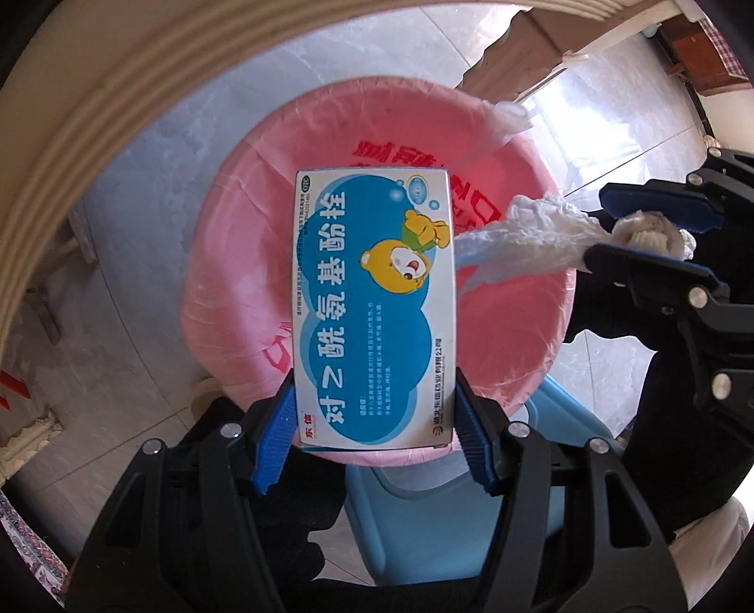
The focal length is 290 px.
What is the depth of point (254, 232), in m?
0.209
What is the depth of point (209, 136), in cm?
37.0
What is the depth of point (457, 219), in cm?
30.4
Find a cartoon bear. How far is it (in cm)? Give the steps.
Position in the image: (388, 266)
Edges: (377, 283), (442, 221)
Size in the image = sqrt((442 - 377)^2 + (283 - 221)^2) = 90 px
True size ≈ 3.3 cm
Depth = focal length * true size / size in the image = 290 * 3.3 / 90 = 10.6 cm
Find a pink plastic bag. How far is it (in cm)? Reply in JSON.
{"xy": [245, 264], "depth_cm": 20.4}
